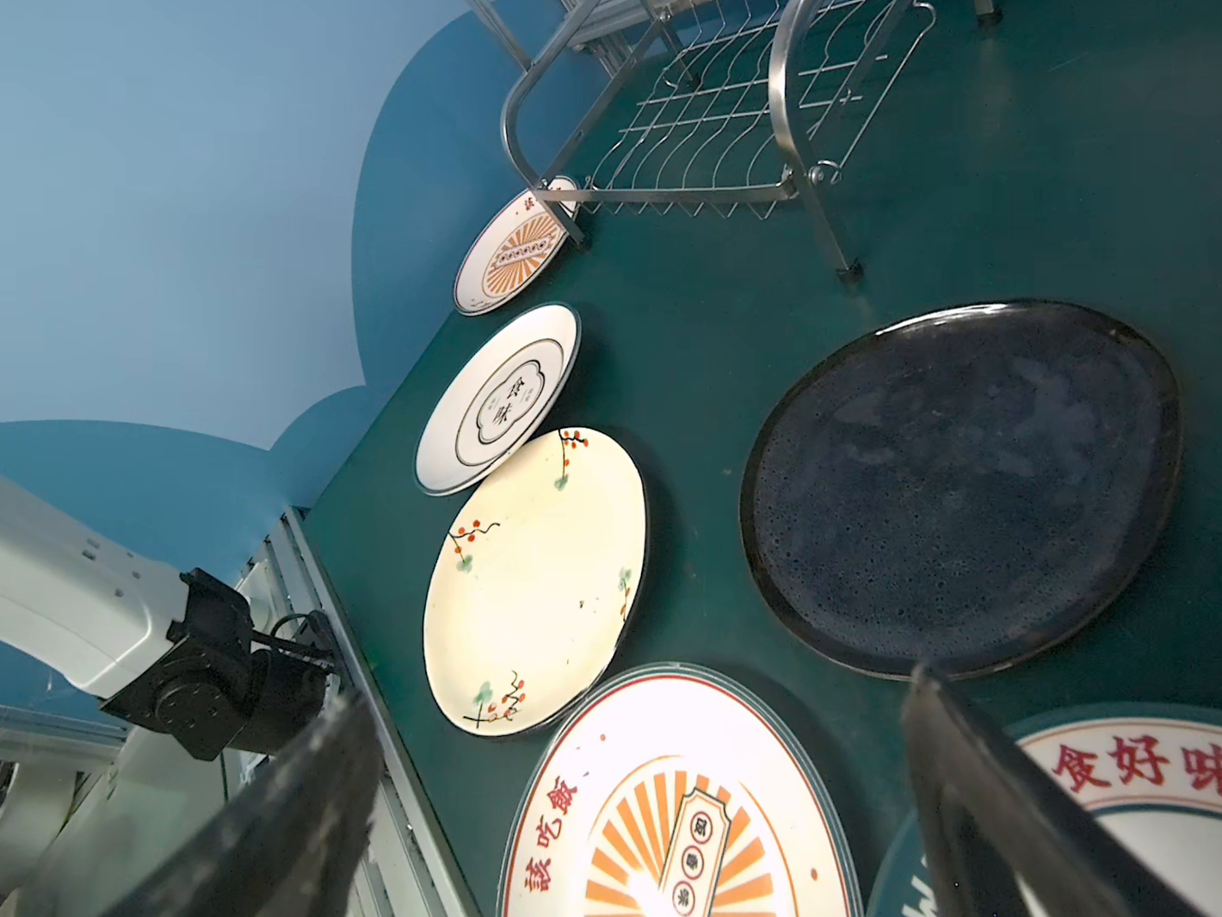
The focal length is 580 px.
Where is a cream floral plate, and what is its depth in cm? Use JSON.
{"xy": [532, 593], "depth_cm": 39.7}
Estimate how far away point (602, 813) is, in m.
0.292
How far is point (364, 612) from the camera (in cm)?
51.8
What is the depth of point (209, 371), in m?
0.642
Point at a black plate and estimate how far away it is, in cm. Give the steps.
Pixel: (962, 475)
Edge pixels: (944, 310), (982, 673)
Size in pixels = sqrt((982 - 944)**2 + (673 - 310)**2) = 365 px
Physical size ~ 17.1 cm
Distance = focal length * physical size / size in pixels = 580 * 17.1 / 365 = 27.2 cm
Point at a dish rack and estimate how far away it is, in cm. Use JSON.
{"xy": [779, 66], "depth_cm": 30.6}
